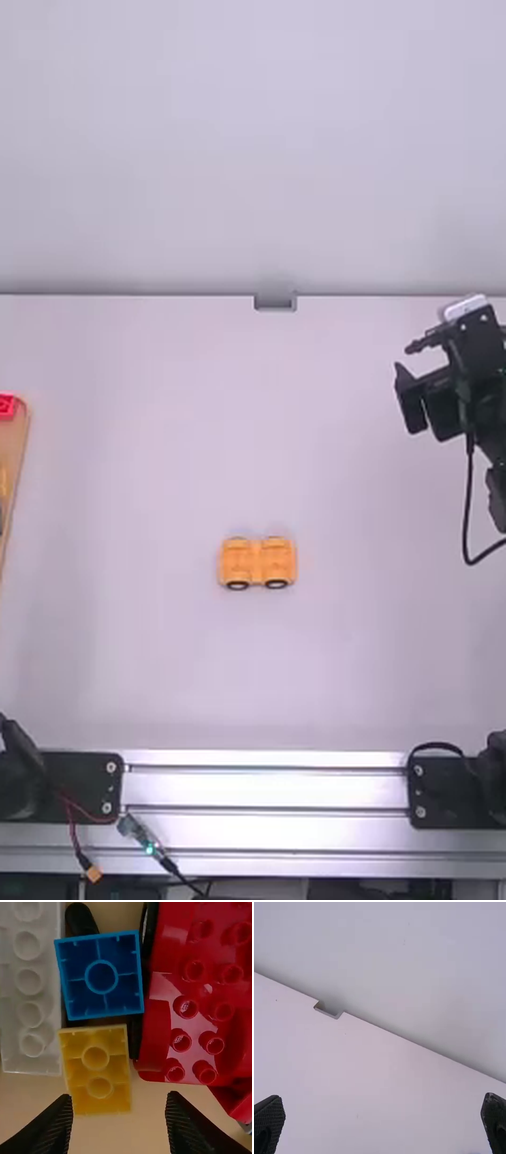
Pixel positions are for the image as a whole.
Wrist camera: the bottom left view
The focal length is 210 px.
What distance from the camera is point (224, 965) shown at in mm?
88

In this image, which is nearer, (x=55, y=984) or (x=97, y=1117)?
(x=55, y=984)

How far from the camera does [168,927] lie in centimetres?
7.7

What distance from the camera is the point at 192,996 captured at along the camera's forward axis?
0.305ft

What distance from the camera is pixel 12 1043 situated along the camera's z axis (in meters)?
0.11

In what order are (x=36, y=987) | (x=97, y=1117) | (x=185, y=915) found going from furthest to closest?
(x=97, y=1117) → (x=36, y=987) → (x=185, y=915)

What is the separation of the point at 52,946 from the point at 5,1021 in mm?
45

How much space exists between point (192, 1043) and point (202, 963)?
3.7cm

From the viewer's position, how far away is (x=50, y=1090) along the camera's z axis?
0.430 feet

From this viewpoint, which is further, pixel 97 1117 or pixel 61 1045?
pixel 97 1117

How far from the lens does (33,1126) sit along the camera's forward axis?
6.2 centimetres

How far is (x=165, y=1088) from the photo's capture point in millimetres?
132

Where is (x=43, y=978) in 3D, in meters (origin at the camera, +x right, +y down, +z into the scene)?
(-0.039, -0.023, 0.095)

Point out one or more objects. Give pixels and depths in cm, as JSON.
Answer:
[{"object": "blue block", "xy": [128, 1004], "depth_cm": 9.0}, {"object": "white block", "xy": [14, 1059], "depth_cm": 10.8}, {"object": "yellow block", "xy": [99, 1071], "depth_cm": 9.8}]

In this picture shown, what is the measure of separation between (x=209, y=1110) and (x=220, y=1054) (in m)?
0.06

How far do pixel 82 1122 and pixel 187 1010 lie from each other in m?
0.10

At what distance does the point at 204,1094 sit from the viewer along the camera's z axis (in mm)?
133

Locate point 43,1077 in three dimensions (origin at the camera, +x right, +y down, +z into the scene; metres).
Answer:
(-0.053, 0.031, 0.128)
